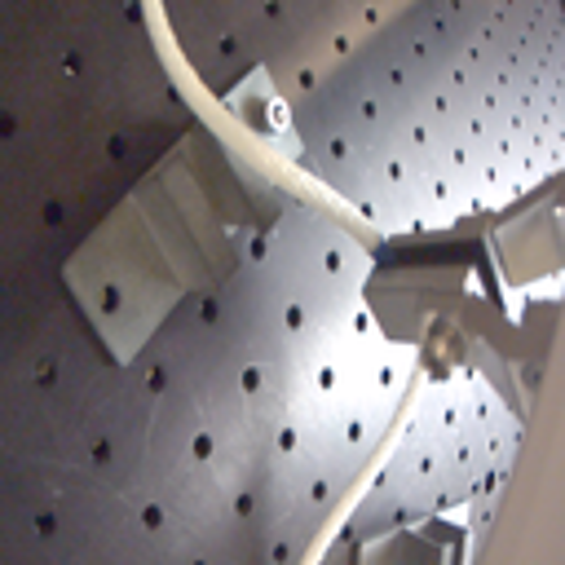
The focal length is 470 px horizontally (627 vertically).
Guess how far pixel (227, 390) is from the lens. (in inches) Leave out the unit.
6.5
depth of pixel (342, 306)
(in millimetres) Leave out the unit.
195
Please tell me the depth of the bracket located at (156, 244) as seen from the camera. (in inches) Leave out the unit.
5.7
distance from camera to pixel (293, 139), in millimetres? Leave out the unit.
177
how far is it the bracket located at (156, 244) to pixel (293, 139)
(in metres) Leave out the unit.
0.064
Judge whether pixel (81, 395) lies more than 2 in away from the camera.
yes
